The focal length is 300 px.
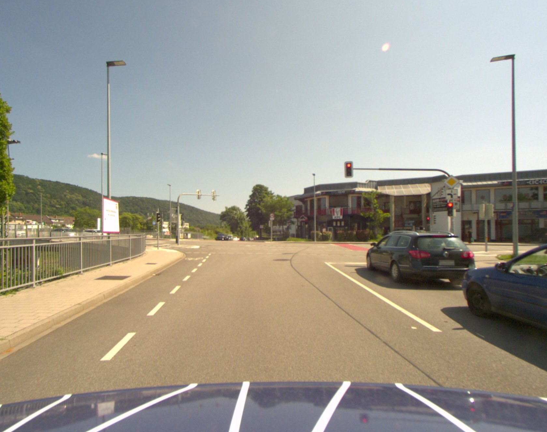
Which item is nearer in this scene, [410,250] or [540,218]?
[410,250]

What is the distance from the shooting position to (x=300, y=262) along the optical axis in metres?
15.0

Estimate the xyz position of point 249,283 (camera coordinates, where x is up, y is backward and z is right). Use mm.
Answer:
(-2155, -9380, -802)

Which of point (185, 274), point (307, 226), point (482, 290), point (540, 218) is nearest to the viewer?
point (482, 290)

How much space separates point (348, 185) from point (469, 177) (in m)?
15.1

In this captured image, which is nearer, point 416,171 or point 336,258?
point 336,258

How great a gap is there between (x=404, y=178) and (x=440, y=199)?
778 cm

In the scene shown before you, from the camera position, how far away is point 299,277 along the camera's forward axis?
10.2m

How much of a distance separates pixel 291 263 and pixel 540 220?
40.8m

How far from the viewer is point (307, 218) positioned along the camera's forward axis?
155 ft

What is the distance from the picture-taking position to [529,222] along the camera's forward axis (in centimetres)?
4282

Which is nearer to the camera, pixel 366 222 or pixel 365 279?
pixel 365 279

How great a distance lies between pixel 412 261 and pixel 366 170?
12982mm

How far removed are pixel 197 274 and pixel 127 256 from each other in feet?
16.8

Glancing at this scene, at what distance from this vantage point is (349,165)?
66.2ft

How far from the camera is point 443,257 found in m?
7.86

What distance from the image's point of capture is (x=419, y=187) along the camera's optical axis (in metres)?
44.7

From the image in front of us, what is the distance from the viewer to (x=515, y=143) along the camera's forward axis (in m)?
14.3

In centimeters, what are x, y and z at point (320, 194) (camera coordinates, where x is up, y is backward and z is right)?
(306, -4607, 688)

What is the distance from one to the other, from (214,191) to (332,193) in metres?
18.7

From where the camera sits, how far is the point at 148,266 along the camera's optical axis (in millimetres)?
13110

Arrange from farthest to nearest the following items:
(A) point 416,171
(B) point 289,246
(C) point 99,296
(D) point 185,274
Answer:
(B) point 289,246
(A) point 416,171
(D) point 185,274
(C) point 99,296

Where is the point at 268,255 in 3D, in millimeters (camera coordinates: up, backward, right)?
(-2539, -18717, -370)
